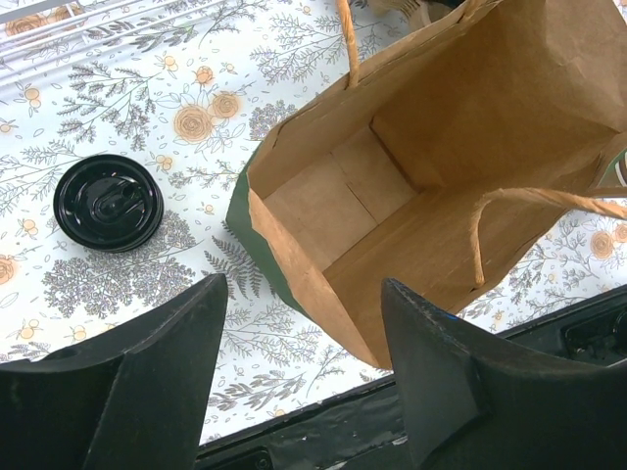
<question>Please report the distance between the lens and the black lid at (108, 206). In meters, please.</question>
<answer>Approximately 0.363 m</answer>
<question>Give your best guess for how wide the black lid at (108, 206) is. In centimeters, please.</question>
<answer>Approximately 9.3 cm</answer>
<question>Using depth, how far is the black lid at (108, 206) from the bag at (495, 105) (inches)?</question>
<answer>Approximately 13.7 in</answer>
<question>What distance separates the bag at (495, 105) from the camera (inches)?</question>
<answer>Approximately 11.4 in</answer>
